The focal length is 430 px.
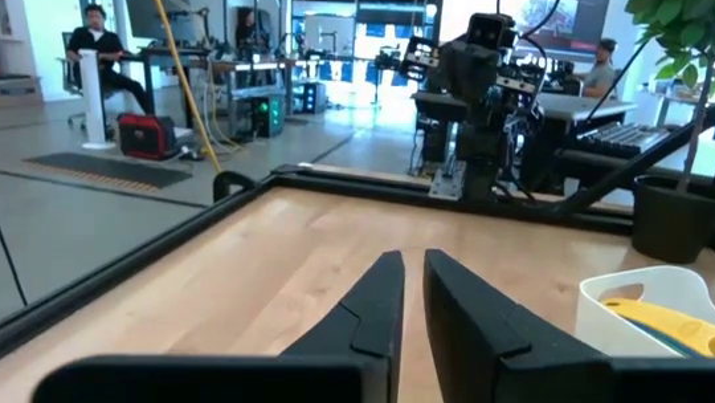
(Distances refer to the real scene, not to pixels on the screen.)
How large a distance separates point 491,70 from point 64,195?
3.266m

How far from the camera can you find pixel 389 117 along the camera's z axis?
530.1 cm

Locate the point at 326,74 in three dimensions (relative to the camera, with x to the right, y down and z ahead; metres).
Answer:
(-0.359, -1.468, 4.993)

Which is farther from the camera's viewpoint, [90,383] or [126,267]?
[126,267]

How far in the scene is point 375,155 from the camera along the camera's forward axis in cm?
380.8

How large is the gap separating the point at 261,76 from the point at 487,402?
16.581 feet

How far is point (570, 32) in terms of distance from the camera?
1300mm

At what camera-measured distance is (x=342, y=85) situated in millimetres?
5253

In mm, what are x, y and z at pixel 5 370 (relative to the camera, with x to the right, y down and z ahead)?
(-263, 127, 328)

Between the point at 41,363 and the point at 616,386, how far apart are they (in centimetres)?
41.6

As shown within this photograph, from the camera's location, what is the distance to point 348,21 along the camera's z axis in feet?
14.766

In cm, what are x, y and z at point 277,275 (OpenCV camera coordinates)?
(-9.0, 8.3, 48.9)

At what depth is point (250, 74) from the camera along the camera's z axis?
4642 millimetres

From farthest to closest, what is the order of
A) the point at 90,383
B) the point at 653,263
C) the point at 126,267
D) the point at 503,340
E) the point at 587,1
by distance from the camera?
1. the point at 587,1
2. the point at 653,263
3. the point at 126,267
4. the point at 503,340
5. the point at 90,383

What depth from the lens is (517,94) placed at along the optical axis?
0.523 meters

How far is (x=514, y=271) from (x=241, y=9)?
180.35 inches

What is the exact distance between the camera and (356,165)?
11.404ft

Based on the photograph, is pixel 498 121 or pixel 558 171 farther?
pixel 558 171

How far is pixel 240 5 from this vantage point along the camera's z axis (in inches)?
177.08

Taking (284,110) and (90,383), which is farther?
(284,110)

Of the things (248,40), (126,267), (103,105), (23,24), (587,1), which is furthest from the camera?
(23,24)

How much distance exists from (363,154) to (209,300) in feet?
11.332

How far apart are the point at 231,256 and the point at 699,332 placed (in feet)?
1.502
